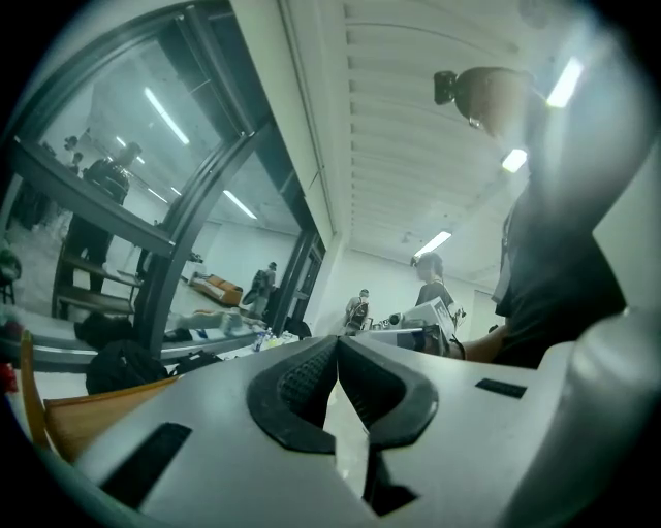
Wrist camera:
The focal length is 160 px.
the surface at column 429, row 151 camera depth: 1.371m
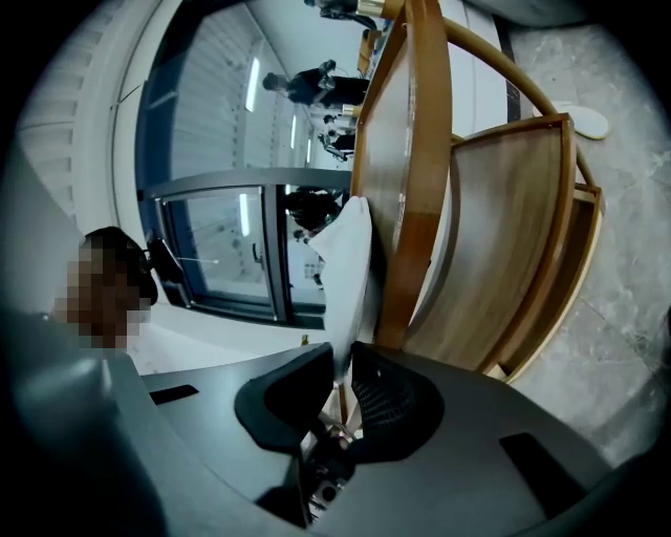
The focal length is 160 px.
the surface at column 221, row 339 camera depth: 0.825m
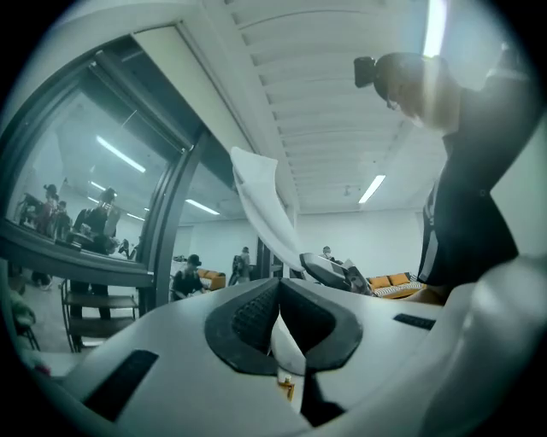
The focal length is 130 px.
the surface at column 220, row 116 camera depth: 0.881m
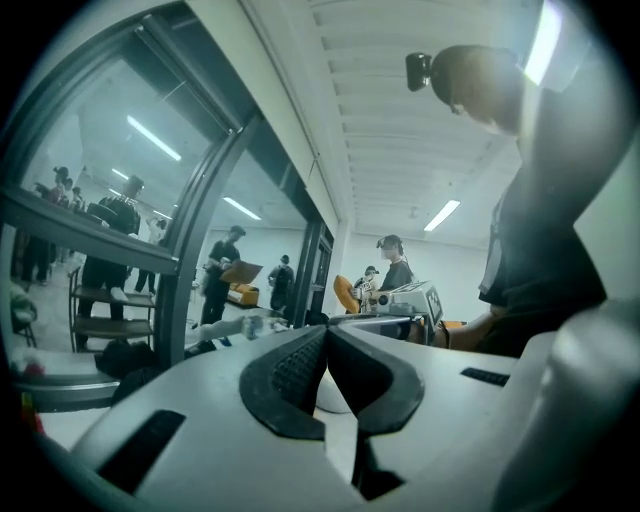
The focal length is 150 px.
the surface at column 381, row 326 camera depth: 0.154m
